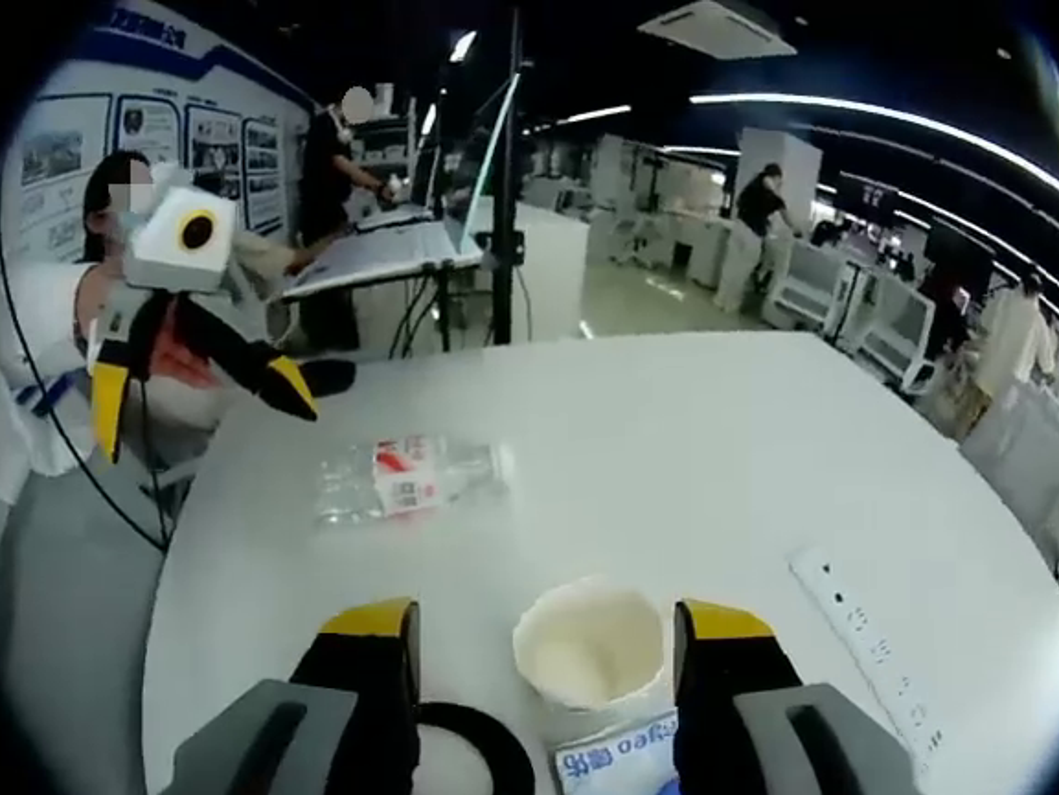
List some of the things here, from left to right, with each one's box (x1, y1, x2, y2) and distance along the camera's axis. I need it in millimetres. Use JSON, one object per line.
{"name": "clear plastic bottle", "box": [316, 434, 513, 524], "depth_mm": 289}
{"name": "white paper cup", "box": [513, 578, 671, 742], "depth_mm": 173}
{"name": "office chair", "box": [767, 239, 848, 335], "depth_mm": 2053}

